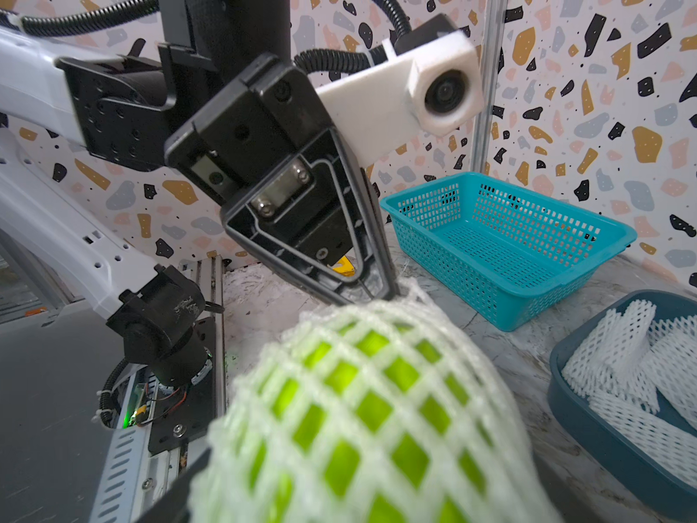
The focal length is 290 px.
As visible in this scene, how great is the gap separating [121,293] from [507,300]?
0.447 meters

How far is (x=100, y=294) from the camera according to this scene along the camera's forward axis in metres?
0.325

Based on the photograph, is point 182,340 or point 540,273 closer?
point 182,340

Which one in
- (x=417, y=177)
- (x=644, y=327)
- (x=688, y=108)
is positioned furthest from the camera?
(x=417, y=177)

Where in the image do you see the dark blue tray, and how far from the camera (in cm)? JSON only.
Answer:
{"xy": [600, 447], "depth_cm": 26.8}

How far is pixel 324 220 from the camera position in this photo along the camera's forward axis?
13.8 centimetres

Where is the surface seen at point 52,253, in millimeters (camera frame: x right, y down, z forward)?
(-293, -8, 314)

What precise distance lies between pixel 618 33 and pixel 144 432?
35.51 inches

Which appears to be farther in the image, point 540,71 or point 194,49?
point 540,71

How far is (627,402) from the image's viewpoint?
296mm

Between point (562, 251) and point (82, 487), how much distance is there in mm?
734

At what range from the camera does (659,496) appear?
0.233 m

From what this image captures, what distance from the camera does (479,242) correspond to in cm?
61.3

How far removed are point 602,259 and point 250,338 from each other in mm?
517

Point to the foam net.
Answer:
(390,312)

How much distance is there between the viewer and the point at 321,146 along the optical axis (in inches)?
5.38

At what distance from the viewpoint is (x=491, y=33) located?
655 mm

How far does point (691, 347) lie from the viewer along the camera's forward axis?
0.983 ft

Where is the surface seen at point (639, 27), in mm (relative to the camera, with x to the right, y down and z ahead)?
(471, -351, 437)
